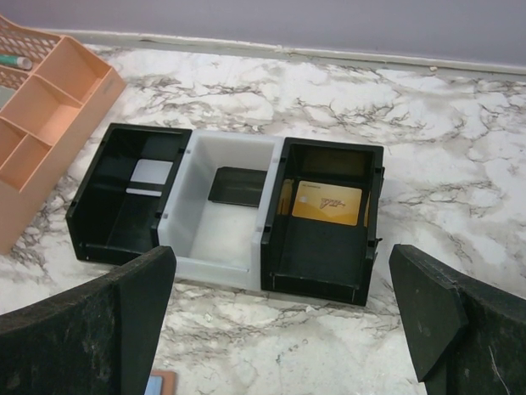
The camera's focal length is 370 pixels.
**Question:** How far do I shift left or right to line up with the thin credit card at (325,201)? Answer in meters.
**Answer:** right 0.044 m

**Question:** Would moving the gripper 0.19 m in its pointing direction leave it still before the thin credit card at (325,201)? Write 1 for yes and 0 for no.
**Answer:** 1

